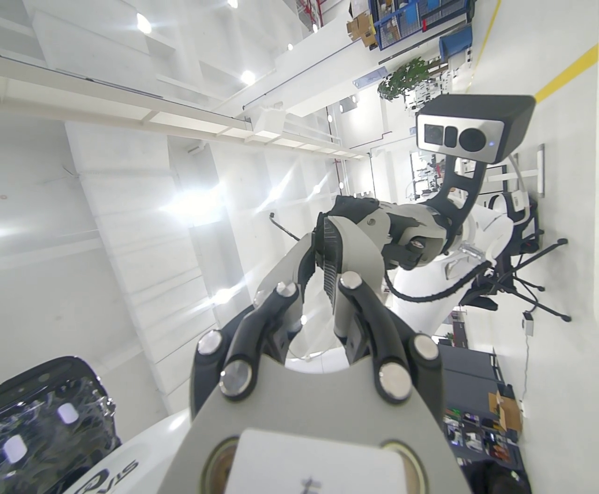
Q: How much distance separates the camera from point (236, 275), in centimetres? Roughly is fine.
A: 490 cm.
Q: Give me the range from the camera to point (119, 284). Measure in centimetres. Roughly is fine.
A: 350 cm.
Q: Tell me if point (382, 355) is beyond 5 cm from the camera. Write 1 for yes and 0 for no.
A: 1
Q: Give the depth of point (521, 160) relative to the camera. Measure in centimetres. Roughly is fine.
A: 242 cm.
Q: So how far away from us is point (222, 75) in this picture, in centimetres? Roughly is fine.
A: 480 cm.
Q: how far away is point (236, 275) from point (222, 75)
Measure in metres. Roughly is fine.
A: 4.65 m.
